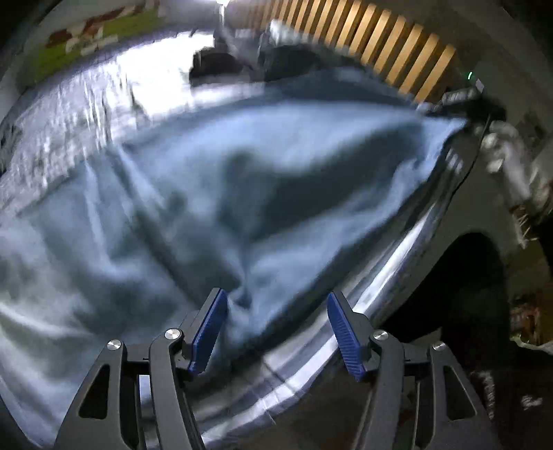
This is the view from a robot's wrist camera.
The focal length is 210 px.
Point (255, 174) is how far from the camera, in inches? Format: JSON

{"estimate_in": 7.3}

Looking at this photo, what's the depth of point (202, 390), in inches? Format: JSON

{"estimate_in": 4.3}

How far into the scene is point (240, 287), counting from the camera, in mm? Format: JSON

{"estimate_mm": 151}

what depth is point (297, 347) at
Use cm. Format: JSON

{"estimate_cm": 13.5}

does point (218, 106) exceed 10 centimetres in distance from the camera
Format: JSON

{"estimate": true}

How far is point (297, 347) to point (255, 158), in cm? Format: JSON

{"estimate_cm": 16.5}

